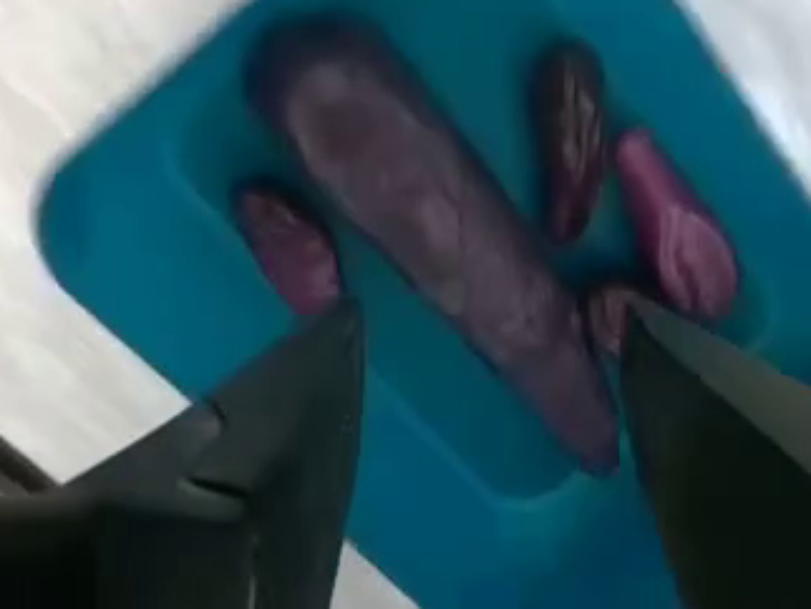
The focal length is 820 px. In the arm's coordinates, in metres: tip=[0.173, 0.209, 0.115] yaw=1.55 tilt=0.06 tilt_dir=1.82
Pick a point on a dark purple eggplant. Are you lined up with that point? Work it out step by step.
Dark purple eggplant: pixel (336, 94)
Spot straight below the gripper: (447, 153)
Offset right in the image ≈ -0.024 m
Offset up in the image ≈ 0.014 m
Image right, in the arm's axes = (cos(yaw), sin(yaw)) = (cos(1.55), sin(1.55)) = (0.021, 1.000)
Image up, in the arm's axes = (-sin(yaw), cos(yaw)) = (-1.000, 0.021)
Move = offset right × image right + offset up × image up = -0.024 × (0.021, 1.000) + 0.014 × (-1.000, 0.021) = (-0.015, -0.024) m
New position = tip + move = (0.173, 0.209) + (-0.015, -0.024) = (0.158, 0.185) m
Length of the move = √((-0.015)² + (-0.024)²) = 0.028 m
Lined up (within 0.02 m)? 0.028 ≥ 0.02, so no
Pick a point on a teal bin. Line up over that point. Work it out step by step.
Teal bin: pixel (532, 547)
Spot straight below the gripper: (447, 153)
Offset right in the image ≈ 0.027 m
Offset up in the image ≈ -0.123 m
Image right, in the arm's axes = (cos(yaw), sin(yaw)) = (cos(1.55), sin(1.55)) = (0.021, 1.000)
Image up, in the arm's axes = (-sin(yaw), cos(yaw)) = (-1.000, 0.021)
Move = offset right × image right + offset up × image up = 0.027 × (0.021, 1.000) + (-0.123) × (-1.000, 0.021) = (0.124, 0.024) m
New position = tip + move = (0.173, 0.209) + (0.124, 0.024) = (0.297, 0.233) m
Length of the move = √(0.124² + 0.024²) = 0.126 m
Lined up before the move (within 0.02 m)? 0.126 ≥ 0.02, so no
